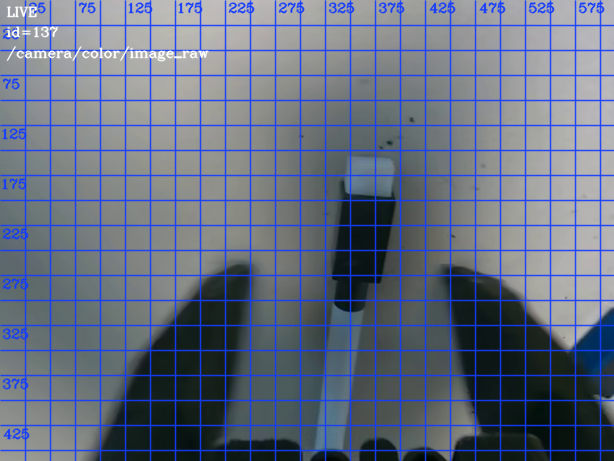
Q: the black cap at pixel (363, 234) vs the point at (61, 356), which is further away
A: the point at (61, 356)
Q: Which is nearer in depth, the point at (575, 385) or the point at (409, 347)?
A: the point at (575, 385)
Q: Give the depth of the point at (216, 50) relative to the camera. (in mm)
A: 103 millimeters
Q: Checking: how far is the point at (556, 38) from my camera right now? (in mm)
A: 101 millimeters
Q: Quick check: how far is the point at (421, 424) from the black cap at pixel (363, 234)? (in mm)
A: 82 millimeters
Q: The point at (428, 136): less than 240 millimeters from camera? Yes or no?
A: yes
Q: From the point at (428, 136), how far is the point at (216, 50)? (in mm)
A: 53 millimeters
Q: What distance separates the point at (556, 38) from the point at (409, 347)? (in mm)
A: 91 millimeters
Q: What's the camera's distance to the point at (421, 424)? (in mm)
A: 158 millimeters
